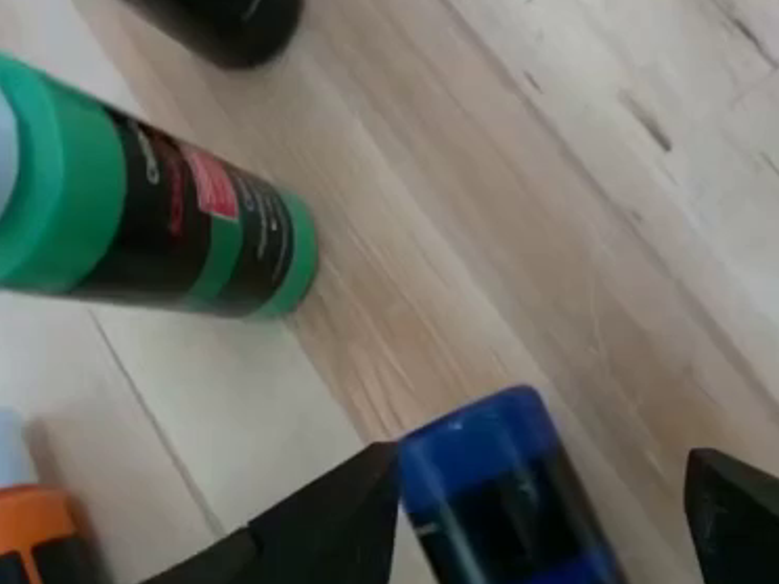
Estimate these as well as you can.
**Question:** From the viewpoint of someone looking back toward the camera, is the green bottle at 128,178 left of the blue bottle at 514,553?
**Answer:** no

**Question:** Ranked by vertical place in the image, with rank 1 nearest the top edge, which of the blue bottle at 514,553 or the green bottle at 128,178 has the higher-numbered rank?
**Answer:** the blue bottle

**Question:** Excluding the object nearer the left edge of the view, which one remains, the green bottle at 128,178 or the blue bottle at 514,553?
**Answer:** the blue bottle

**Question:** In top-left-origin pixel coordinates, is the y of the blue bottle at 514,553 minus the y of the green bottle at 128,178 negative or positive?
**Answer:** positive

